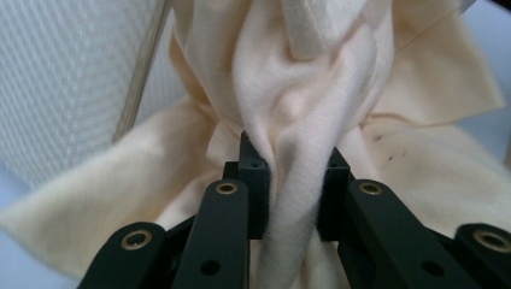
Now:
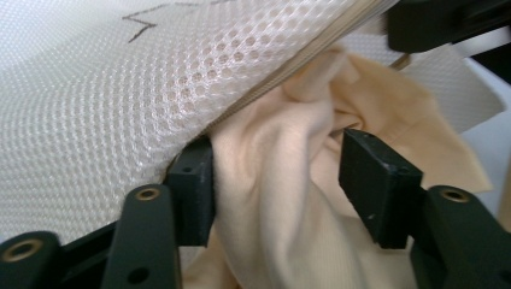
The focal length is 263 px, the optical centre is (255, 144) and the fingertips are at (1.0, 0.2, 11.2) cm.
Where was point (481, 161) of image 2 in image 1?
[496, 75]
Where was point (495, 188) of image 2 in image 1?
[508, 105]
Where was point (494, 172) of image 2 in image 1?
[504, 84]
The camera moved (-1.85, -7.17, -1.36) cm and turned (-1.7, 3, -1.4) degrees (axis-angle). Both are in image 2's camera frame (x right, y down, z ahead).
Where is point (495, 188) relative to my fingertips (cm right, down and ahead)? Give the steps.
Same point in image 1: (508, 105)
Lens distortion: small
With the camera's turn undone = (508, 105) rotated by (1.7, -3, 1.4) degrees = (485, 105)
Parallax in y = 105 - 188 = -83 px
Pixels from centre = 105 - 144 = -39 px
Depth = (focal length * move down - pixels from centre * move ahead) / parallax = (263 * (-7.17) - (-39) * (-1.36)) / (-83) = (-1885.71 - 53.04) / (-83) = -1938.75 / (-83) = 23.4 cm
Right of the camera ≈ 21.6 cm
Down from the camera ≈ 3.9 cm
From the fingertips = (right, down, depth) - fingertips = (21.6, 3.9, 23.4) - (1.0, 0.2, 11.2) = (20.6, 3.7, 12.2) cm
Between the fingers? no
